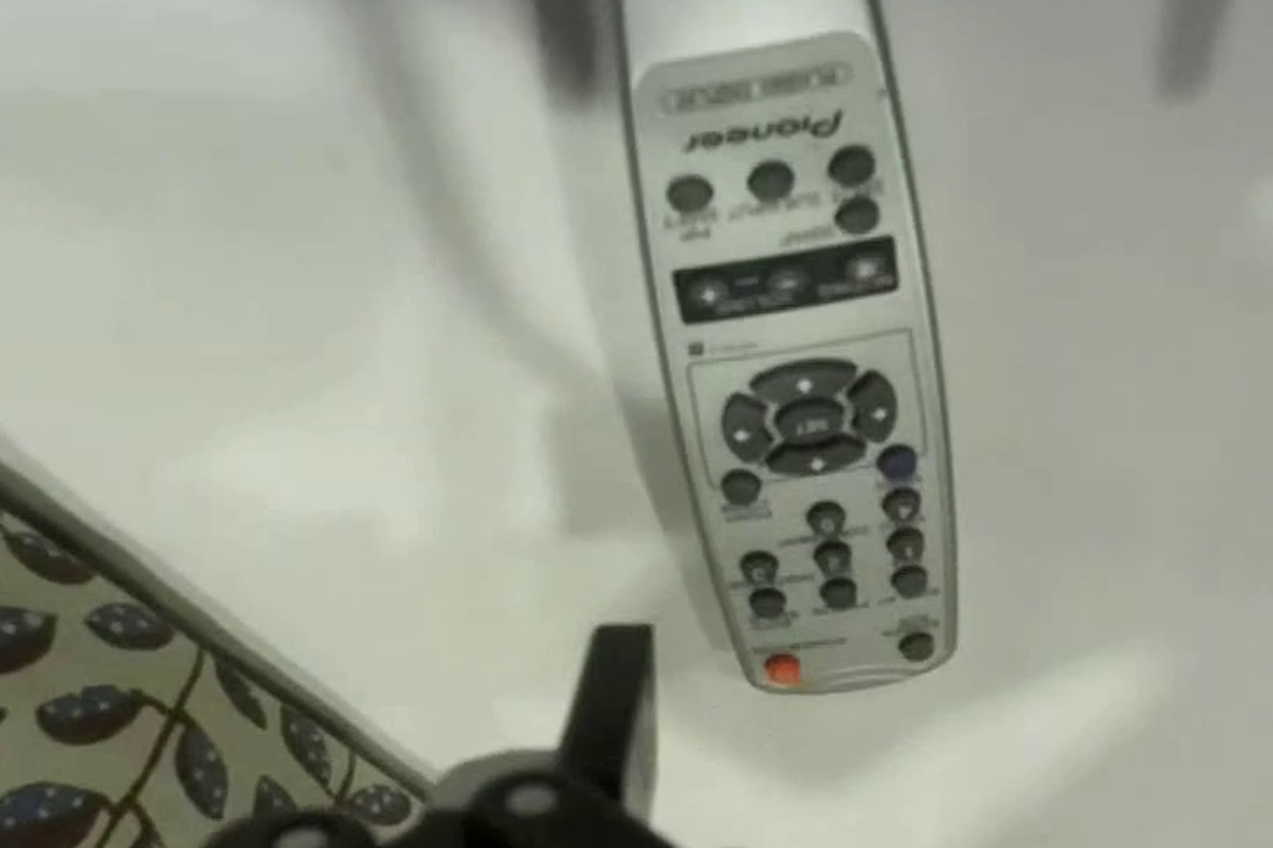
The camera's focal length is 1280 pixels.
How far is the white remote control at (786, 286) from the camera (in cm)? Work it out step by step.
True size: about 4.5 cm
Endpoints: (651, 311), (927, 262)
Size in the image = sqrt((927 - 651)^2 + (311 - 262)^2) = 280 px
Distance from the camera = focal length * true size / size in the image = 1280 * 4.5 / 280 = 20.6 cm
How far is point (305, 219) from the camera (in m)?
0.21
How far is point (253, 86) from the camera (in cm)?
19.7
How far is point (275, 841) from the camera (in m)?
0.10
